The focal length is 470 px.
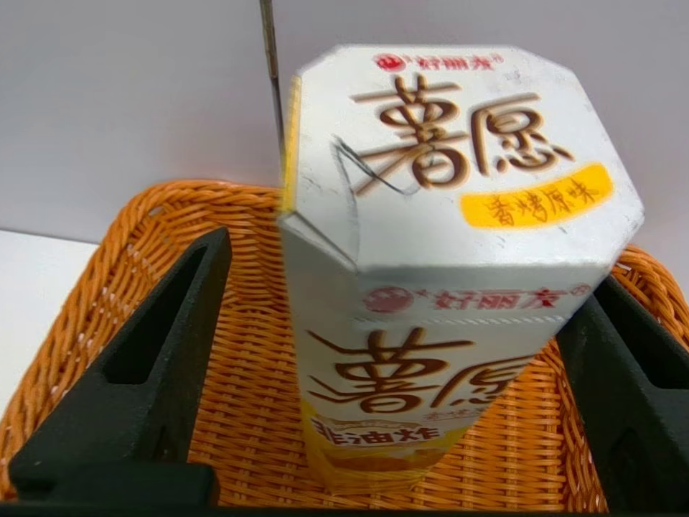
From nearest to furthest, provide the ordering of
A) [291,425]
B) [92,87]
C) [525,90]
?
[525,90] → [92,87] → [291,425]

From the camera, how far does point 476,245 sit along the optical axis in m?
0.07

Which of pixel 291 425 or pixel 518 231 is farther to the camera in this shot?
pixel 291 425

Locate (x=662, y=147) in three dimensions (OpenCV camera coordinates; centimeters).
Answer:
(15.0, -5.2, 22.0)

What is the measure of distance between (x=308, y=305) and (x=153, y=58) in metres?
0.19

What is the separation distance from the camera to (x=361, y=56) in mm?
97

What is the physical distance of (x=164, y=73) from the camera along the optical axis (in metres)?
0.22

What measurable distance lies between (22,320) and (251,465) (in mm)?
194

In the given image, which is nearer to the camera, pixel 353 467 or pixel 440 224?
pixel 440 224

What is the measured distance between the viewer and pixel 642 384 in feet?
0.24

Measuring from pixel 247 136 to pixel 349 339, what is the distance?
187 mm

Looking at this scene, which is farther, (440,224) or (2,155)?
(2,155)

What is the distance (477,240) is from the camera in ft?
0.23

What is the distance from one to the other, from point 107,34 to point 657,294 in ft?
0.97

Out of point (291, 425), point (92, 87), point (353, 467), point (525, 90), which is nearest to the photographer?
point (525, 90)

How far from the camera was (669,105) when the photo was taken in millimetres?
203

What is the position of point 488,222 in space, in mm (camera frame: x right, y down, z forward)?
(22, -5, 72)

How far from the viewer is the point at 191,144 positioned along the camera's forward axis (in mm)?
257

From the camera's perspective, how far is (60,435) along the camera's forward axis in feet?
0.20

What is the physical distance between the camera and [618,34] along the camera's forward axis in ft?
0.60

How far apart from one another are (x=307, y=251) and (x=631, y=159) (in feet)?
0.72

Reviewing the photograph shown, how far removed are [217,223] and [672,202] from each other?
25.2 cm

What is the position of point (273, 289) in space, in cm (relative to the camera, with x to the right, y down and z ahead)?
(-4.8, 2.1, 31.2)
